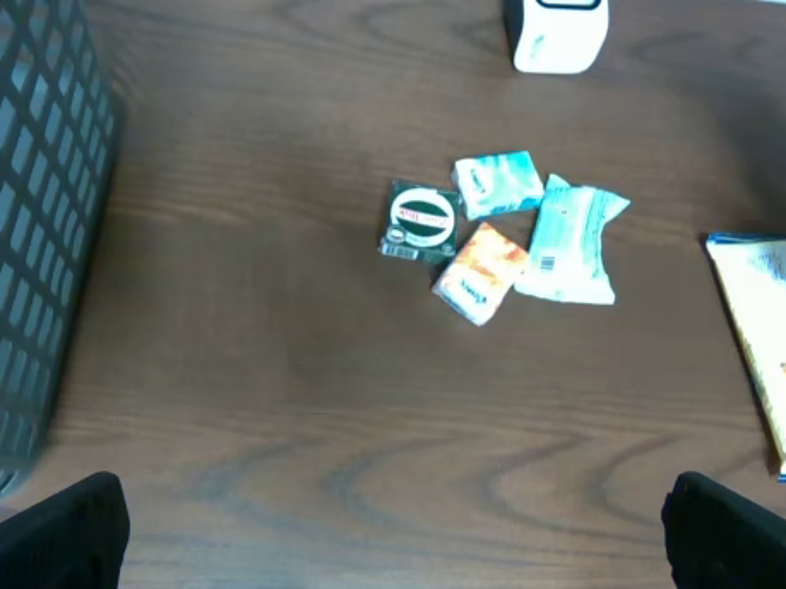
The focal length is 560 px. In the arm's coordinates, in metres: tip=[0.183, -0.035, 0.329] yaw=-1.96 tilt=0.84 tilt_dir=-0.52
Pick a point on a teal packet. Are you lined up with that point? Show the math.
Teal packet: pixel (423, 214)
Going straight down, the gripper lands at: (320, 520)
Error right in the image ≈ 0.072 m
Error up in the image ≈ 0.248 m
Image right, in the arm's axes = (cos(yaw), sin(yaw)) = (cos(-1.96), sin(-1.96)) = (-0.379, -0.925)
Image up, in the arm's axes = (-sin(yaw), cos(yaw)) = (0.925, -0.379)
Move = error right × image right + error up × image up = 0.072 × (-0.379, -0.925) + 0.248 × (0.925, -0.379) = (0.202, -0.161) m
New position = tip + move = (0.183, -0.035) + (0.202, -0.161) = (0.385, -0.196) m
Length of the move = √(0.202² + (-0.161)²) = 0.258 m
Lined up (within 0.02 m)? 0.258 ≥ 0.02, so no
